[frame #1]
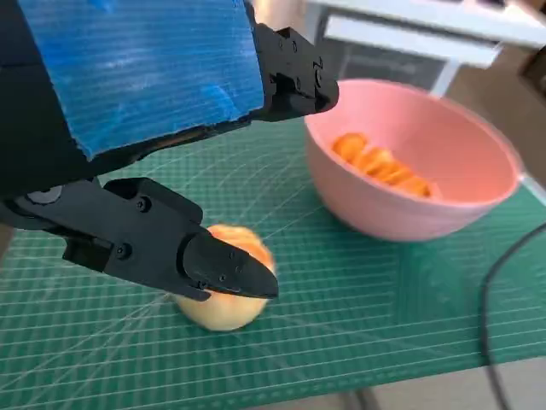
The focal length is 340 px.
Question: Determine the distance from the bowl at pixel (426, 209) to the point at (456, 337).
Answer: 0.117m

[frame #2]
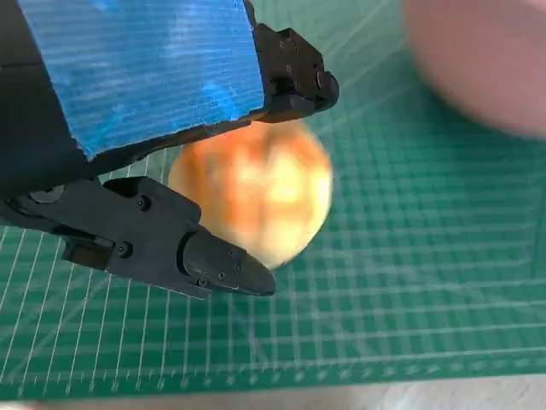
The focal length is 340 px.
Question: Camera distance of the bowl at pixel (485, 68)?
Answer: 0.146m

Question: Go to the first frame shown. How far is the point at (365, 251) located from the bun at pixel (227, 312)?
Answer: 0.160m

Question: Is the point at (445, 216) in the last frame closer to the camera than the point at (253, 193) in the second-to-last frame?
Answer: yep

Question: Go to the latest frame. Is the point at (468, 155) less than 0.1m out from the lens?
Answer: nope

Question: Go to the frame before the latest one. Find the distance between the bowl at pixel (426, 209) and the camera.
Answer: 0.225m

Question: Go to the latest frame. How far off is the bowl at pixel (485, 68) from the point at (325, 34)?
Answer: 0.136m

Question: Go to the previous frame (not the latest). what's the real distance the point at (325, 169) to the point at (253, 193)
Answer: 0.114m

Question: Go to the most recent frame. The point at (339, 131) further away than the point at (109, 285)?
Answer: yep

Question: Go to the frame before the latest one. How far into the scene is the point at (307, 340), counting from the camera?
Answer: 0.244m

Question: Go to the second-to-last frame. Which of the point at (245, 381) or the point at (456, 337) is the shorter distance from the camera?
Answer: the point at (245, 381)

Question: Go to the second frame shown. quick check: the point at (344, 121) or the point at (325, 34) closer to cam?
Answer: the point at (344, 121)

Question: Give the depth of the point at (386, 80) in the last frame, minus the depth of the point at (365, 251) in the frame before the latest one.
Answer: -0.090m

